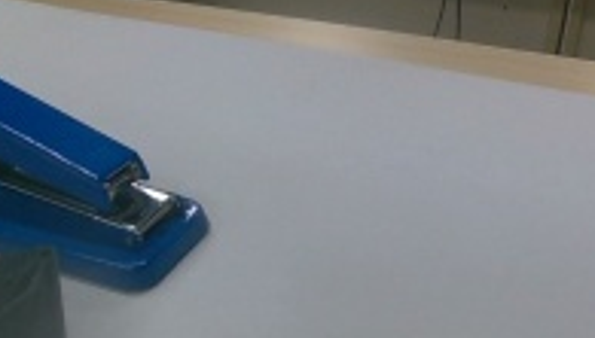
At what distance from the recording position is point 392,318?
219 mm

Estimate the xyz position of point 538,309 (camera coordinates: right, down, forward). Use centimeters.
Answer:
(8.2, 4.8, 21.9)

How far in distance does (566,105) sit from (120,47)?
0.27 meters

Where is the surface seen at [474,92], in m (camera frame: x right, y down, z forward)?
(0.097, -0.041, 0.365)

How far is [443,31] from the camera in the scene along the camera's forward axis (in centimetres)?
148.8

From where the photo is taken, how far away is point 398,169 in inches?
11.82

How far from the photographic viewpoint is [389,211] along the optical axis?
0.890 ft

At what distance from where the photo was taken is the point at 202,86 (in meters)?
0.38

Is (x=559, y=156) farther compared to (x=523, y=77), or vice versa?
(x=523, y=77)

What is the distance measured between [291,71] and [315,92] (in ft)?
0.11

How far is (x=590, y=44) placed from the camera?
4.573ft

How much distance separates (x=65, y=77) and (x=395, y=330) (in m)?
0.28

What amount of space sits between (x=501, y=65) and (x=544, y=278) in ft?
0.80

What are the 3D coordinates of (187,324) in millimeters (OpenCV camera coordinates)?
(-37, 53, 220)

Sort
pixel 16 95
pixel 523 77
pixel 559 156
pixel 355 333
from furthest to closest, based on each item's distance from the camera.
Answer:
pixel 523 77 → pixel 559 156 → pixel 16 95 → pixel 355 333

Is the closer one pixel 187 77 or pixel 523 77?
pixel 187 77

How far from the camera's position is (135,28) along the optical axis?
1.535 ft

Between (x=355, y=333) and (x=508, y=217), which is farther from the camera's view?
(x=508, y=217)

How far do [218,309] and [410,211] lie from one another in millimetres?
92

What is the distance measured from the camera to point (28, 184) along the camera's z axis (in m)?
0.26

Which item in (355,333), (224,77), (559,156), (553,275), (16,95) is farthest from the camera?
(224,77)

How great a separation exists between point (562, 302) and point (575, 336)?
0.02m

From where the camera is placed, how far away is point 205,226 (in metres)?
0.26
